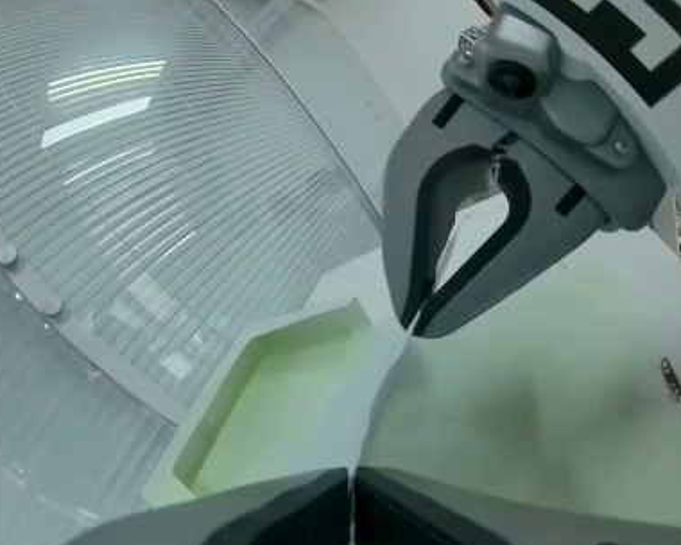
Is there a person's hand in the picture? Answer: No, none is visible.
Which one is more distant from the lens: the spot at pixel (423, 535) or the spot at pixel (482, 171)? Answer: the spot at pixel (482, 171)
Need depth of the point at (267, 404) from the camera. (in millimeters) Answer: 300 millimetres
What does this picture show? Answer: Two grippers hold a thin, pale sheet above a white surface, with a shallow pale-green tray and a ribbed, shiny translucent panel to the left.
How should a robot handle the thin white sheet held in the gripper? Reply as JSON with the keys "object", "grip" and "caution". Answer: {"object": "thin white sheet", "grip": "pinch it lightly by the edge with the fingertips", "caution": "move slowly and avoid pulling it taut, as it may tear or crease"}
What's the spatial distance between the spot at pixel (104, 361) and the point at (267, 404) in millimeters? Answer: 222 millimetres
